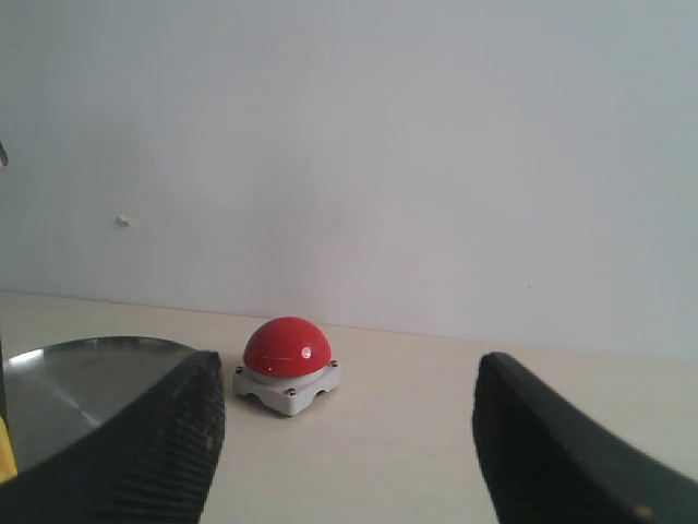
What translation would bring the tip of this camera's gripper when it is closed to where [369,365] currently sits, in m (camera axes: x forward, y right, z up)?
(0.505, 0.024, -0.110)

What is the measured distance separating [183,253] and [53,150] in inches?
8.74

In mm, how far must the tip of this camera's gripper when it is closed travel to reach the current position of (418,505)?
344

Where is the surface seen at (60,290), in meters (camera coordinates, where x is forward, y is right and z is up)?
(0.801, -0.423, -0.073)

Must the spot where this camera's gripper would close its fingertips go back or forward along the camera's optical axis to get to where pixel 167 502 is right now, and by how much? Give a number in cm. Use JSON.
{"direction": "back", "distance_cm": 3.3}

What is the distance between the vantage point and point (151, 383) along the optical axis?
1.873ft

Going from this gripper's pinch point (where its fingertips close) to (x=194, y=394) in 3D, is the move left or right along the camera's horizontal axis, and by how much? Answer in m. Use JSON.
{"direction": "left", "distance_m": 0.029}

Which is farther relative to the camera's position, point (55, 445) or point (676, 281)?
point (676, 281)

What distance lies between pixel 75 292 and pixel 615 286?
73.3cm

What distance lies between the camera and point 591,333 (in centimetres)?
66.3

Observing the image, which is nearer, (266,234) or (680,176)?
(680,176)

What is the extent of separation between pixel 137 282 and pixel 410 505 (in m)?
0.517

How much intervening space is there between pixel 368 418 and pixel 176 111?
442 mm

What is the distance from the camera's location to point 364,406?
541mm

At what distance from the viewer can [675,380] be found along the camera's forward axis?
615mm

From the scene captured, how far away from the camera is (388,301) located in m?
0.703

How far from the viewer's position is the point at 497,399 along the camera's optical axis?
104mm

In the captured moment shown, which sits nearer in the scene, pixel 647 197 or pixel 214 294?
pixel 647 197

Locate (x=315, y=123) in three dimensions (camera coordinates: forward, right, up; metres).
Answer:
(0.654, -0.039, 0.143)

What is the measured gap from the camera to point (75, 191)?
2.452 feet

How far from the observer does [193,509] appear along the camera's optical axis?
10.0cm

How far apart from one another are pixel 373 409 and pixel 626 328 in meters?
0.337

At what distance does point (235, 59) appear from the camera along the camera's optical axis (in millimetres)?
650

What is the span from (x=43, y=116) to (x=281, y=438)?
1.777 ft

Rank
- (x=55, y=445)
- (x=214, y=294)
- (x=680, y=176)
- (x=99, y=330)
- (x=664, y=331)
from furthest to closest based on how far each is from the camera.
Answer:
(x=214, y=294), (x=99, y=330), (x=664, y=331), (x=680, y=176), (x=55, y=445)

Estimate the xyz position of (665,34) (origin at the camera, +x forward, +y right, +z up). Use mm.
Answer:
(557, 327, 212)

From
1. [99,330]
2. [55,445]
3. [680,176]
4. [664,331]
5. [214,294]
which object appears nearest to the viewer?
[55,445]
